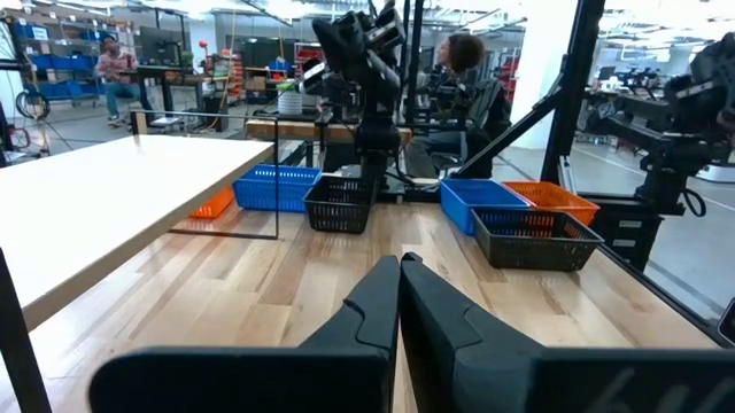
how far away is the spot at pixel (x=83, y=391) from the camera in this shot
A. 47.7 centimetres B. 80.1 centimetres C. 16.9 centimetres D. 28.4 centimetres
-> D
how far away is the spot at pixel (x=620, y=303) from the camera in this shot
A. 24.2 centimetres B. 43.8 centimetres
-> B
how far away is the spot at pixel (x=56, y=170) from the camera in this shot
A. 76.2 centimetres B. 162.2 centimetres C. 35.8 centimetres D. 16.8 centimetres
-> C
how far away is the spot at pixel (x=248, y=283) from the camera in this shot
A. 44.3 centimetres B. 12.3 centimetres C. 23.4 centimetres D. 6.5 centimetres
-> A
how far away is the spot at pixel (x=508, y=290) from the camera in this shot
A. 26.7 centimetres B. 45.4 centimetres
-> B
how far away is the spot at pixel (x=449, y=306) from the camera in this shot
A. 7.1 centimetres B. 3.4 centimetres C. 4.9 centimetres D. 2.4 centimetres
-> A
